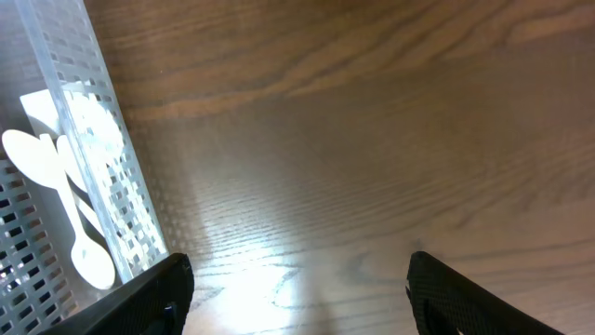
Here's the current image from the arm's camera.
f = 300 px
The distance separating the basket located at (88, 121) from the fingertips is 219 mm.
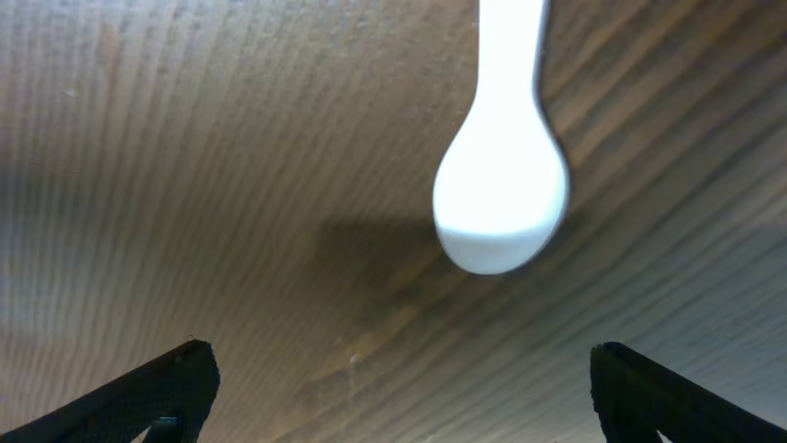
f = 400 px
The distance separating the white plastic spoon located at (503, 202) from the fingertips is 53 mm.
